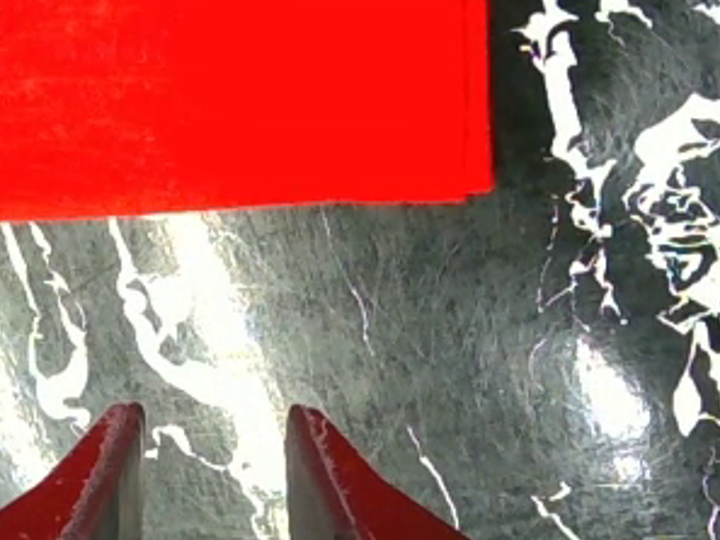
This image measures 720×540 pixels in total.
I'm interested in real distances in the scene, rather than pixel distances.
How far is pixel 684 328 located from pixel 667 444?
0.106 ft

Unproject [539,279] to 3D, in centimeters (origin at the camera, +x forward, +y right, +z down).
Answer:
(24.7, 4.4, 0.3)

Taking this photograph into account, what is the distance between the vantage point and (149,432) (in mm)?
279

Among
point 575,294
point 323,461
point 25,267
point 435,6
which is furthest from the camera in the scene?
point 25,267

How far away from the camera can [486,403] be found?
26.0 cm

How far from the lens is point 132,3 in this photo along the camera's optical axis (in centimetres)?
23.7

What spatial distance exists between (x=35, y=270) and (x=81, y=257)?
0.053 feet

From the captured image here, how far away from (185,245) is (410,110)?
0.237ft

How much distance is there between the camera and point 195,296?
0.864ft

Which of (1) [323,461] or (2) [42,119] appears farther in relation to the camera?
(2) [42,119]

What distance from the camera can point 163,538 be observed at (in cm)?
29.1

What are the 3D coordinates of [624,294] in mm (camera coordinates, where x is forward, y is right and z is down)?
(245, 64, 6)

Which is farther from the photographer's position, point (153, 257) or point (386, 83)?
point (153, 257)

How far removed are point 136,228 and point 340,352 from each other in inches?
2.60

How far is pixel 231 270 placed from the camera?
10.22 inches

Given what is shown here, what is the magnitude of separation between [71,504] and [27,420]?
20.3 centimetres

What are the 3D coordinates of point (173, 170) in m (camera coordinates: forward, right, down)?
(0.249, -0.050, -0.026)

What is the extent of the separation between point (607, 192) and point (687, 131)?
22 millimetres

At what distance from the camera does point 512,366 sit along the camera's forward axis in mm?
255

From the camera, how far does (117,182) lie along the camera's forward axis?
253 millimetres

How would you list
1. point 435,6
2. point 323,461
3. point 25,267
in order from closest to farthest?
point 323,461 < point 435,6 < point 25,267

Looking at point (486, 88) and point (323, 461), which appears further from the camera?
point (486, 88)

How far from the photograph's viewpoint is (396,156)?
23.9cm
